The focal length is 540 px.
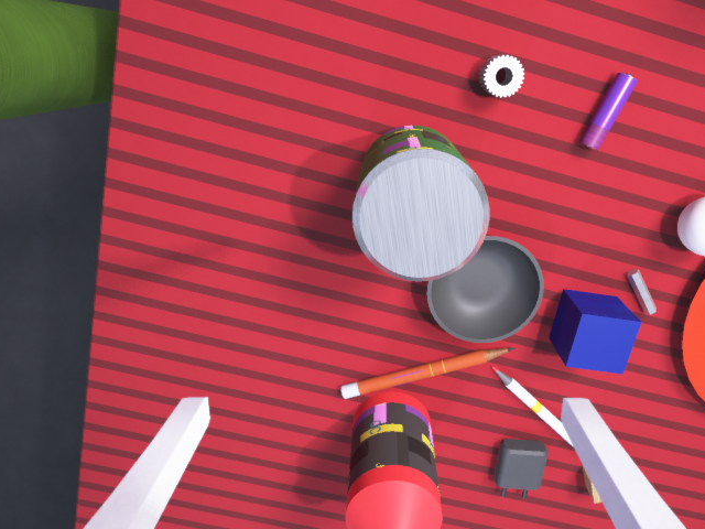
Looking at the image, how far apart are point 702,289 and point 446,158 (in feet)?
0.836

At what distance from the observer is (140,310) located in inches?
17.28

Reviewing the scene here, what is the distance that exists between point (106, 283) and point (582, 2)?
1.300 ft

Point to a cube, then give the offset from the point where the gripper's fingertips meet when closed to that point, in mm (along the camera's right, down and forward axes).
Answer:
[594, 332], offset (166, 17, 259)

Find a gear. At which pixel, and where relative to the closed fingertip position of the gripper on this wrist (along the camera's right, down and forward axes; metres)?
[509,79], offset (0.095, -0.152, 0.229)

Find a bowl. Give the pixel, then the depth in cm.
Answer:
(488, 293), 41.4 cm

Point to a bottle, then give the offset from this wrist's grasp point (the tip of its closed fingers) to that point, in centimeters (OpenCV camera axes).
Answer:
(392,466), offset (2.1, 10.8, 25.4)

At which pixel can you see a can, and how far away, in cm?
[419, 205], 28.3 cm

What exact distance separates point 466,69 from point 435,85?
0.074 ft

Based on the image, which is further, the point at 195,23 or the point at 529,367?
the point at 529,367

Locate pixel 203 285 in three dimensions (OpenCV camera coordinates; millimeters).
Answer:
(-115, 17, 428)

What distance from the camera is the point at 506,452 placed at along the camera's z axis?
17.74 inches

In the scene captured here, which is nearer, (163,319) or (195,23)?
(195,23)

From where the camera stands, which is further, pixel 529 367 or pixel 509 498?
pixel 509 498

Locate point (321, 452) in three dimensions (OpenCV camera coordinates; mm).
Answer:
(-27, 166, 481)

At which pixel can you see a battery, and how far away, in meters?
(608, 110), 0.351 meters

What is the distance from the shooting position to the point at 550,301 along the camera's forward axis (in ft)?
1.370

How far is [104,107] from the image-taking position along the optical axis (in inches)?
47.46

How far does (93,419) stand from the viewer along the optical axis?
48.0 cm

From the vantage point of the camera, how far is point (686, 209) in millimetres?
368

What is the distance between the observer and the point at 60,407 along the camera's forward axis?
4.917 ft

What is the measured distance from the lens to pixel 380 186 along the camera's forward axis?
0.281 meters

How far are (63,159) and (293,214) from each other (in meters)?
1.059
